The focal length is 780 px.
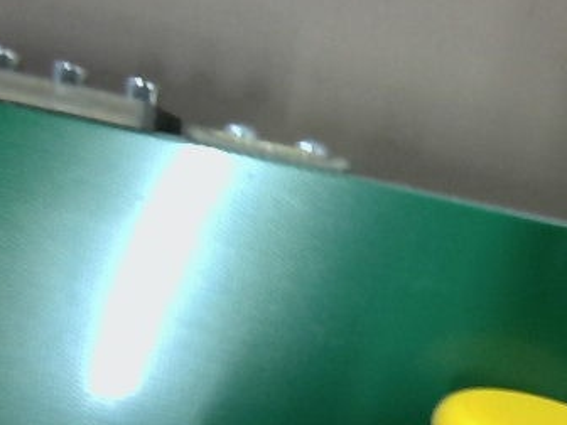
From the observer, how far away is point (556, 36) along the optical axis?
220 mm

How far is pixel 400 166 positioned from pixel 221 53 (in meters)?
0.060

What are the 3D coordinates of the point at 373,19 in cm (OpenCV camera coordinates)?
(2.6, -5.4, 22.5)

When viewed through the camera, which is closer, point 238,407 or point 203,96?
point 238,407

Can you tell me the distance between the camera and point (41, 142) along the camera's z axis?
0.164m

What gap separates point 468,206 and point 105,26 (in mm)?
125

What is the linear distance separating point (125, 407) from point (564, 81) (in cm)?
14.8

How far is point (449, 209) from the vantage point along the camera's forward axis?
15.7cm

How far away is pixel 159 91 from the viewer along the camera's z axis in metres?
0.230

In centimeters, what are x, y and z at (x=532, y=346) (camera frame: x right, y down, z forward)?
(5.2, 2.8, 15.7)

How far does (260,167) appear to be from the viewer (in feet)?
0.525

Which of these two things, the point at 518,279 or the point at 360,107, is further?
the point at 360,107

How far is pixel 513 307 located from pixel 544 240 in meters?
0.015

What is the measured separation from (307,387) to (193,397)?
24mm

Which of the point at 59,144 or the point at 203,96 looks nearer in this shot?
the point at 59,144

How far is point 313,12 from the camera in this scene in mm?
227

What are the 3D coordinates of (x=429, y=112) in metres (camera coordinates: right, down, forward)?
(0.042, -0.029, 0.224)

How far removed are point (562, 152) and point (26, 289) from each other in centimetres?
14.7

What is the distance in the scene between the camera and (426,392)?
159 millimetres

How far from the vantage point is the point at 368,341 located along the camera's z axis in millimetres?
160

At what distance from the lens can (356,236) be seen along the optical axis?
15.9 cm
